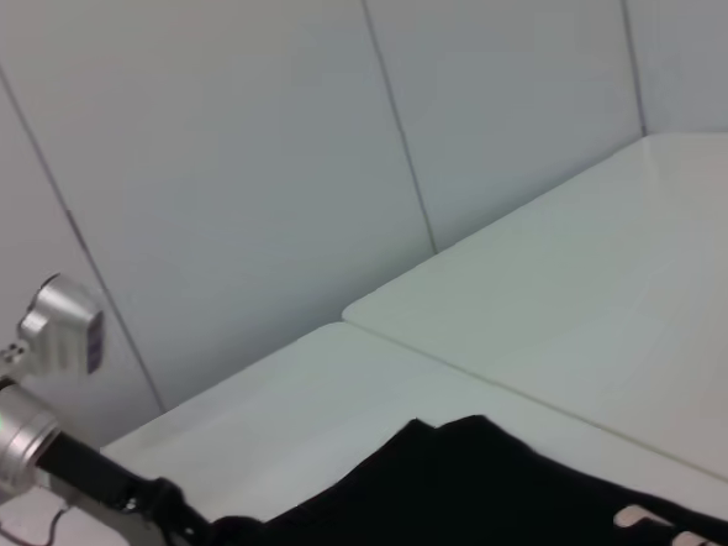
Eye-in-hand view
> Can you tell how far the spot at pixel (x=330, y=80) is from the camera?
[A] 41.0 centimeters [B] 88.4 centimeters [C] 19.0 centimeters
B
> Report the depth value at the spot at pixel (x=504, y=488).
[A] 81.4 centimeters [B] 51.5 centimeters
B
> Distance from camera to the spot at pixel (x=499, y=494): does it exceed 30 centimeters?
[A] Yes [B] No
A
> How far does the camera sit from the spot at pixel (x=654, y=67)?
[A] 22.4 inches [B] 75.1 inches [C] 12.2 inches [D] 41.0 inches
D
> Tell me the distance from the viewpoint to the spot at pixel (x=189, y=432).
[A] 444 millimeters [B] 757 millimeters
B
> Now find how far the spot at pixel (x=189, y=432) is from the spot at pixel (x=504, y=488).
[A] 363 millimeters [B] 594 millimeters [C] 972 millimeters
A
